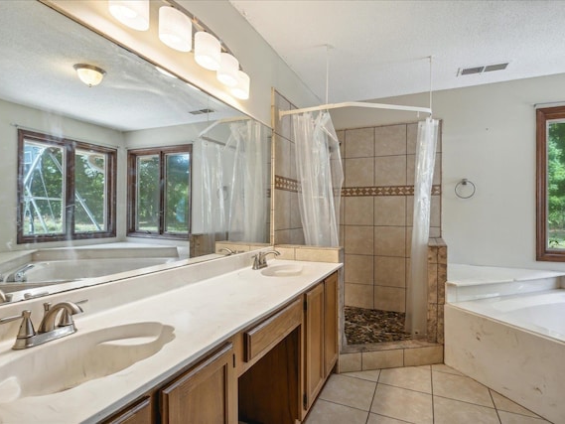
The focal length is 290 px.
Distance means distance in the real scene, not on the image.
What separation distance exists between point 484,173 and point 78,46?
3.32 m

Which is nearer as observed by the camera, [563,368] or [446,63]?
[563,368]

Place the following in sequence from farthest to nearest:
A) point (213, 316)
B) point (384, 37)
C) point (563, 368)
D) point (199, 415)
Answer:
point (384, 37), point (563, 368), point (213, 316), point (199, 415)

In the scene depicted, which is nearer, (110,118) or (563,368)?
(110,118)

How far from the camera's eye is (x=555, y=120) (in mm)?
2725

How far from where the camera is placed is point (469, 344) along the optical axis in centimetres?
205

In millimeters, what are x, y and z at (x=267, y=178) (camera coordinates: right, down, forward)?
(-114, -262, 2283)

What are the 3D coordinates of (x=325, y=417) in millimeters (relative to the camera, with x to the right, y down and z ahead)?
(242, 1159, 1654)

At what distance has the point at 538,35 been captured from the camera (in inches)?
81.0

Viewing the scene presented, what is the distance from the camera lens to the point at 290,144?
251cm

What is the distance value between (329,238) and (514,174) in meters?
2.01

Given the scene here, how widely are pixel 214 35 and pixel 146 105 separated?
0.66 metres

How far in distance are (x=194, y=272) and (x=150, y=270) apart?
10.1 inches

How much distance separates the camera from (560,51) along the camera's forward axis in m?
2.26

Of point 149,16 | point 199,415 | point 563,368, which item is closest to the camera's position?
point 199,415

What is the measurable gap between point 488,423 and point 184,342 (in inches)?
70.5

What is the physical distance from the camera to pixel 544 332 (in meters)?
1.70

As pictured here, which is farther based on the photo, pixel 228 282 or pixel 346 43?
pixel 346 43

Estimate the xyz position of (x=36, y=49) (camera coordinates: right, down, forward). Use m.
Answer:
(-0.78, -0.52, 0.94)

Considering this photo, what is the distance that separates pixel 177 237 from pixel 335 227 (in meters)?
1.34

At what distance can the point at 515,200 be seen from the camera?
2818 mm

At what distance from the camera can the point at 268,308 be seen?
45.1 inches

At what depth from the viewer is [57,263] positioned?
100cm
